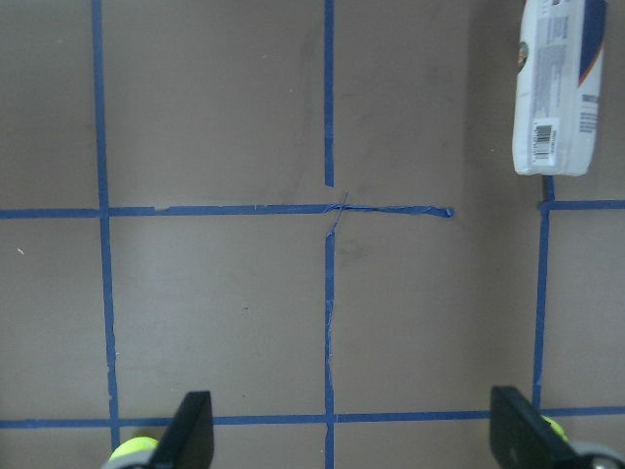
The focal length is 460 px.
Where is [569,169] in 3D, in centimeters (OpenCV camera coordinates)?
(24.3, -6.1, 43.0)

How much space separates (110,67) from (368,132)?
0.279 metres

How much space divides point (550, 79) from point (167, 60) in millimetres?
379

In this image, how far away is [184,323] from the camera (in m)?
0.508

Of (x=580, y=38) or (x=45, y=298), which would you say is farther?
(x=45, y=298)

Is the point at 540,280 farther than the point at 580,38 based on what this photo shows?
Yes

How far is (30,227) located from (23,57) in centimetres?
17.8

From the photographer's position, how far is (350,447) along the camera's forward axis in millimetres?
526

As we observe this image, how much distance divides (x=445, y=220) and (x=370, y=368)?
18.6cm

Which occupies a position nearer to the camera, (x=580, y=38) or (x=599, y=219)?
(x=580, y=38)

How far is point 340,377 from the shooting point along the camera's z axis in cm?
51.7

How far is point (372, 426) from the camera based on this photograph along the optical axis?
524 mm

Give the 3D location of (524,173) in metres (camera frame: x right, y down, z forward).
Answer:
(0.211, -0.060, 0.455)

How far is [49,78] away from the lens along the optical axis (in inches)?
18.80

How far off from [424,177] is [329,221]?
113 millimetres

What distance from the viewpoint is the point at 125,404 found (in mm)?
517

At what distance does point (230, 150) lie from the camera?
0.488m

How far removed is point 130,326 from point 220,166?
0.205 m

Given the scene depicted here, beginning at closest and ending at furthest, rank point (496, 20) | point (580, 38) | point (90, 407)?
1. point (580, 38)
2. point (496, 20)
3. point (90, 407)

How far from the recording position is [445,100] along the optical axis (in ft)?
1.596

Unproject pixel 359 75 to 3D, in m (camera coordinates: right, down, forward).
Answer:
(0.050, -0.168, 0.482)

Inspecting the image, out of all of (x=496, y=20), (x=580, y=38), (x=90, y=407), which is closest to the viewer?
(x=580, y=38)

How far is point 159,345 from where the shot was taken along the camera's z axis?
510 millimetres
